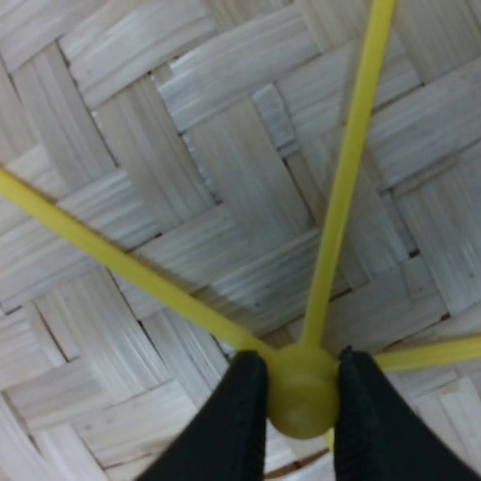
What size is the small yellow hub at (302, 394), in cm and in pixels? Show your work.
Actual span: about 1.7 cm
Edge pixels: (302, 439), (304, 345)
Span in the image = sqrt((304 - 302)^2 + (439 - 345)^2) = 94 px
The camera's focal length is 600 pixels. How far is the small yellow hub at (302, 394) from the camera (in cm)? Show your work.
Depth = focal length * actual span / span in the image = 600 * 1.7 / 94 = 10.9 cm
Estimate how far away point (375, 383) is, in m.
0.10
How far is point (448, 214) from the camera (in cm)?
11.9
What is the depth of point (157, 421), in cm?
12.1
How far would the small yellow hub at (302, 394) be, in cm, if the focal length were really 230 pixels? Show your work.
Depth = focal length * actual span / span in the image = 230 * 1.7 / 94 = 4.2 cm
